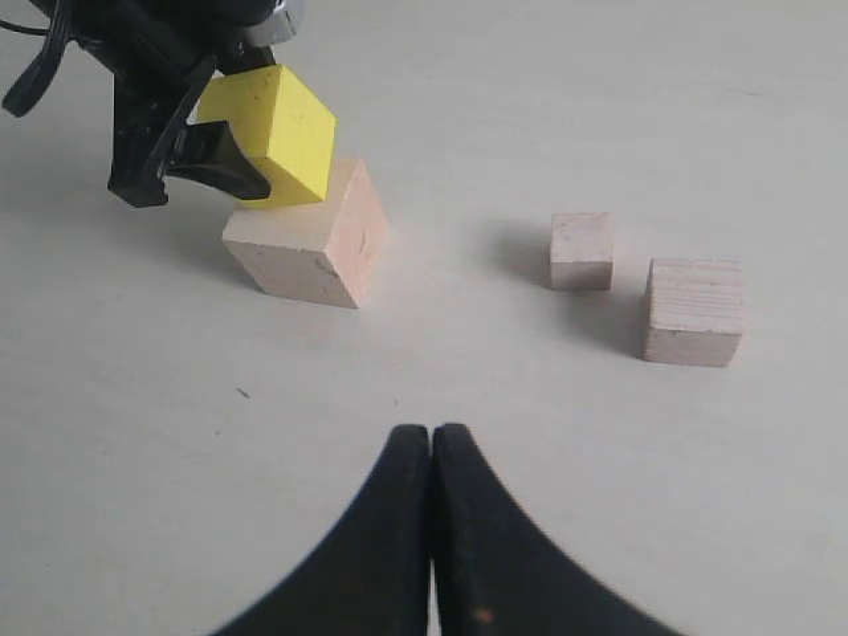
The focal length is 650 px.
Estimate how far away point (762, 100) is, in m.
0.509
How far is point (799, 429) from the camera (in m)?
0.388
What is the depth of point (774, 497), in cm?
37.4
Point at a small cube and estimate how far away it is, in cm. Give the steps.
Pixel: (581, 249)
Endpoints: (581, 213), (581, 289)
Size in pixels = 289 - 213 = 76 px
Real size ≈ 5.2 cm
Depth = focal length × real size / size in pixels = 650 × 5.2 / 76 = 44.5 cm
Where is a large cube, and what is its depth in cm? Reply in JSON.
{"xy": [308, 244], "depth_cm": 42.8}
